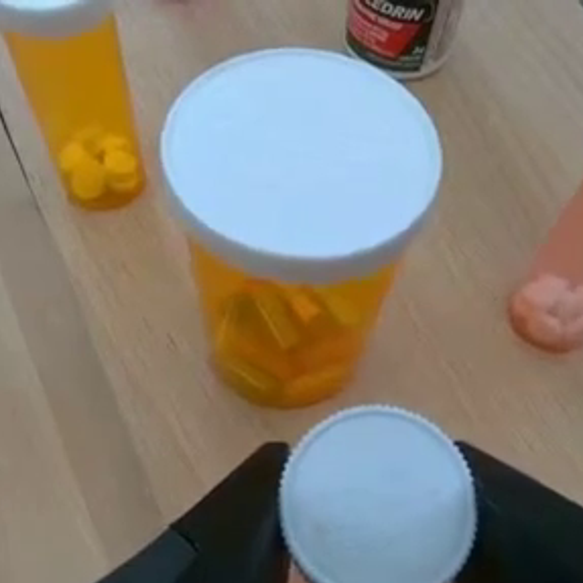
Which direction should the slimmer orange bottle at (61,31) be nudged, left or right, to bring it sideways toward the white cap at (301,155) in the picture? right
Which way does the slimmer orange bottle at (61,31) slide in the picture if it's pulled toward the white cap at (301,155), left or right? right
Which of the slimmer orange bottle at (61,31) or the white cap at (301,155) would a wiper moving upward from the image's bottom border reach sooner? the white cap
